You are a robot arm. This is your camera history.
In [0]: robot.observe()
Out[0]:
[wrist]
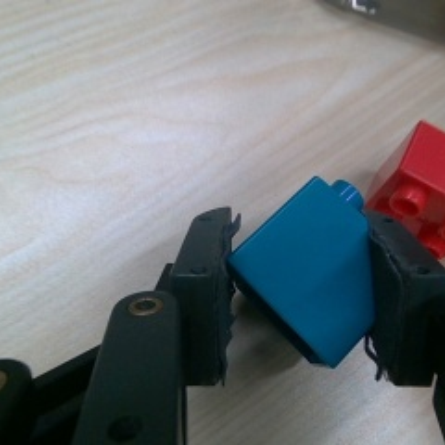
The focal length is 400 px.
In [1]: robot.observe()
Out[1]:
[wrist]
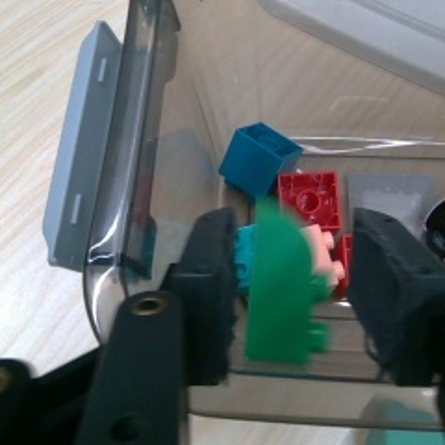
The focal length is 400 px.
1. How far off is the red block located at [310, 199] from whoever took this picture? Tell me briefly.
Depth: 213 millimetres.
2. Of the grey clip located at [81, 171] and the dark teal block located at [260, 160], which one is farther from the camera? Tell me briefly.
The dark teal block is farther.
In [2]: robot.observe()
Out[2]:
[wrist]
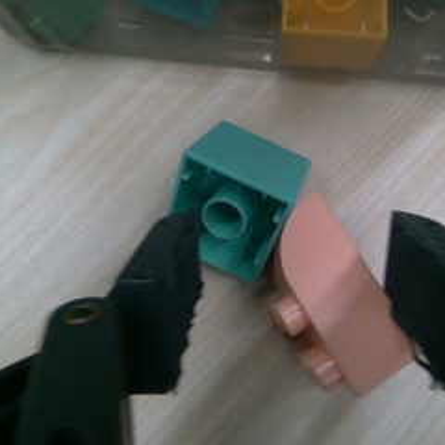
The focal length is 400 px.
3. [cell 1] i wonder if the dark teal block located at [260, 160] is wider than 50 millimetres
No.
